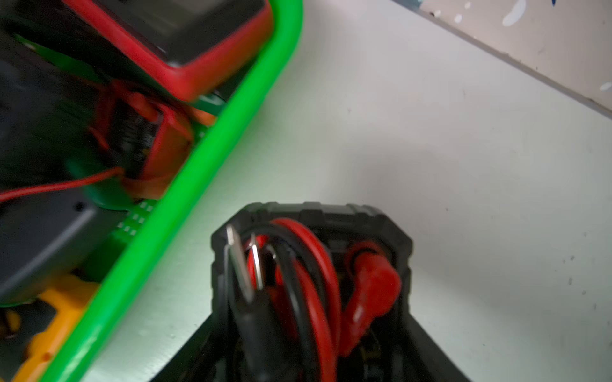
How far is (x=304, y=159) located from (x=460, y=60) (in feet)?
0.804

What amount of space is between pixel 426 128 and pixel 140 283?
0.292 meters

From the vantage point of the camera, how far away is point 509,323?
0.712 feet

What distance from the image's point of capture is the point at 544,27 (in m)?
0.283

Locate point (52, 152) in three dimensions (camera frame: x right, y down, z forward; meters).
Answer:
(-0.133, -0.017, 0.112)

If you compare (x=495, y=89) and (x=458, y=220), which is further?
(x=495, y=89)

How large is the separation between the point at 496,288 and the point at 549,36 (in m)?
0.322

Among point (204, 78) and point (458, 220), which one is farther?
point (458, 220)

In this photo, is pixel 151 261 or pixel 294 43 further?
pixel 294 43

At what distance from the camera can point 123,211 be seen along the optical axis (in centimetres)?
13.1

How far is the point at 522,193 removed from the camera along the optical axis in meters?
0.249

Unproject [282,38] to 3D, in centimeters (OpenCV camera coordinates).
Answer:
(-1.6, -9.2, 14.0)

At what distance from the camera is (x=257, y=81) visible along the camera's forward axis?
0.438 feet

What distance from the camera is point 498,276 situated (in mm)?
226

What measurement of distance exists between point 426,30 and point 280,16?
9.60 inches

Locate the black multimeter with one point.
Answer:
(330, 212)

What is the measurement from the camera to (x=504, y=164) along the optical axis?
10.01 inches

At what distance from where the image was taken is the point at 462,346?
0.208 m
